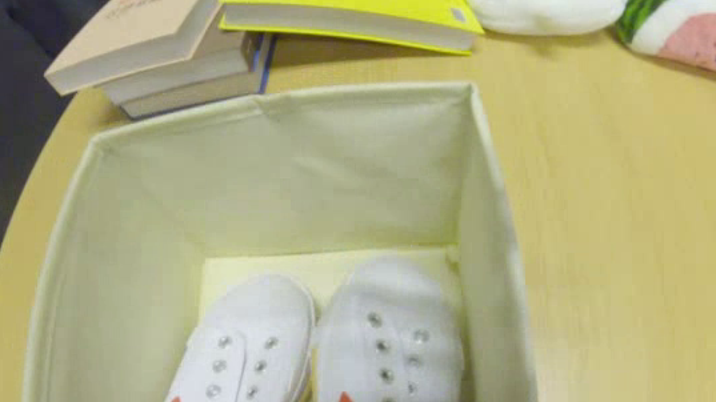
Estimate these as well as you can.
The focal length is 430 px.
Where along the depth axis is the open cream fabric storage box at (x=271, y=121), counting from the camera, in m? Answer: Roughly 0.195 m.
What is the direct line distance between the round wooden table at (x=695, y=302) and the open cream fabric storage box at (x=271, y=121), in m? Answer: Roughly 0.329 m.
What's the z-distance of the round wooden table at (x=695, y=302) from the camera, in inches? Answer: Roughly 9.8 in.
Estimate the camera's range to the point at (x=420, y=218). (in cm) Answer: Roughly 25.6 cm.
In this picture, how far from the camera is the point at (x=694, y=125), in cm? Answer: Roughly 35.8 cm.
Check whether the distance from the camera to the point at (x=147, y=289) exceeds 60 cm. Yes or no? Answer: No.
